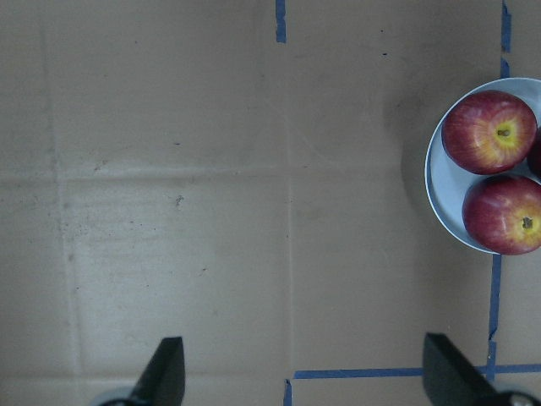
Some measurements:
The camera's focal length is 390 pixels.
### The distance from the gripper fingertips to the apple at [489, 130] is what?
The distance from the fingertips to the apple at [489, 130] is 289 mm.

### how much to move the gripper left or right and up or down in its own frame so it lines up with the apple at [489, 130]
The sideways and vertical offset from the gripper's axis to the apple at [489, 130] is 180 mm to the right and 100 mm up.

